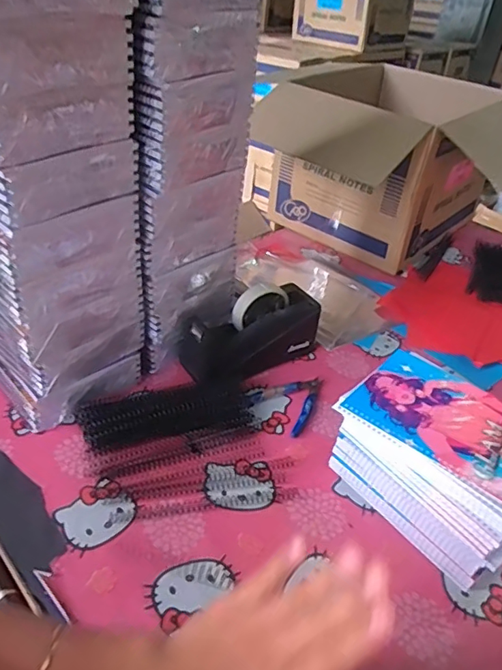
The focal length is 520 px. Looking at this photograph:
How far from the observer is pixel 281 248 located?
1.139 metres

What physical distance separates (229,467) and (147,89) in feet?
1.420

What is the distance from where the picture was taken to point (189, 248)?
67.8 cm

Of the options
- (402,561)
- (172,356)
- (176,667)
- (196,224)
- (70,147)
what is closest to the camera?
(176,667)

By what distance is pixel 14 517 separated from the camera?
0.561m

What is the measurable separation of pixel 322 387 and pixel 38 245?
43.5 centimetres

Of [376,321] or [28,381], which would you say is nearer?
[28,381]

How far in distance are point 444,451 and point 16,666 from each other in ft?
1.344

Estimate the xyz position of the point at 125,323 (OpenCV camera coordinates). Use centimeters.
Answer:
(-16.1, -1.4, 66.6)

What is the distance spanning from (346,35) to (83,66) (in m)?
2.464

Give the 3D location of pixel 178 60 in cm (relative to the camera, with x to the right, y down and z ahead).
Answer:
(-7.3, -27.5, 52.0)

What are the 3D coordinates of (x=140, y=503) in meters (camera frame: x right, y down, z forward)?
(-0.125, 0.191, 0.587)

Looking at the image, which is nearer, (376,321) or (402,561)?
(402,561)

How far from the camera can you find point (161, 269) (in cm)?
65.9

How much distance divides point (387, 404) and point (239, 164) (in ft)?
1.164

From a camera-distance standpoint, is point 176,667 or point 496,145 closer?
point 176,667

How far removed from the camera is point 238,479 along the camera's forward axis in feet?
2.047

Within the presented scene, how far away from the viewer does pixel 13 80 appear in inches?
16.72

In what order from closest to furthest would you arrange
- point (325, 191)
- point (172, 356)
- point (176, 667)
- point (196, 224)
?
point (176, 667) → point (196, 224) → point (172, 356) → point (325, 191)

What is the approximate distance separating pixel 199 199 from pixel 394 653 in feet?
1.732

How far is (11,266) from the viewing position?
507 mm

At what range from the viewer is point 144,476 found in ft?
2.020

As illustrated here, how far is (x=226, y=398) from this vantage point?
0.705 m
